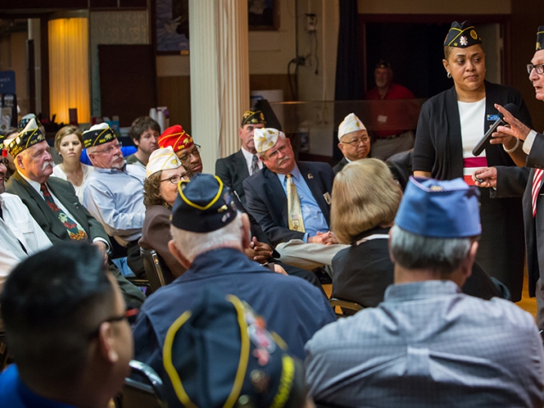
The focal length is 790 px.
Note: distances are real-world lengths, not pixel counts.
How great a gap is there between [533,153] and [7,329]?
205cm

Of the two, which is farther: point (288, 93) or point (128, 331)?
point (288, 93)

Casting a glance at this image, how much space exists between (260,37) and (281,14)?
1.25 feet

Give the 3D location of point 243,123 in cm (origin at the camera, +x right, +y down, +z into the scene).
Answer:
(-22, -61, 606)

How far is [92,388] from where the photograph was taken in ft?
3.92

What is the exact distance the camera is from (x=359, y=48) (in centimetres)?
951

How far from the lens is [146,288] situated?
4444 mm

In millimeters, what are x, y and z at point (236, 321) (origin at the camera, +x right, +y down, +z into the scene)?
(-51, 166, 1119)

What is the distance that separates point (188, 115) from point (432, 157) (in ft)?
22.1

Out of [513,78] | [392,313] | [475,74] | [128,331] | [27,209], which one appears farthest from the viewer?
[513,78]

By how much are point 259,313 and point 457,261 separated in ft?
1.80

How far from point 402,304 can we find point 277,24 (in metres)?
8.81

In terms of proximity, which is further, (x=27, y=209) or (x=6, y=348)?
(x=27, y=209)

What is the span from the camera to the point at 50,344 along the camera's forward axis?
1.15 metres

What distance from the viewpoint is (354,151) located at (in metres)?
5.05

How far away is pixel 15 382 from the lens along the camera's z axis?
4.06ft

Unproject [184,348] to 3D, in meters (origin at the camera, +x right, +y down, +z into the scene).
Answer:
(-0.13, 0.21, 1.16)

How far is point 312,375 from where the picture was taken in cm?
152

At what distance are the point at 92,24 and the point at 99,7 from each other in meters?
0.22

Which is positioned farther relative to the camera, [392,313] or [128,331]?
[392,313]

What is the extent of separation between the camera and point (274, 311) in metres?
1.87

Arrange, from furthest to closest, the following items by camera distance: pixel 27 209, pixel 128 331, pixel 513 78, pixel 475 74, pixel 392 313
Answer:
pixel 513 78, pixel 27 209, pixel 475 74, pixel 392 313, pixel 128 331

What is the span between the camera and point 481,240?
351 cm
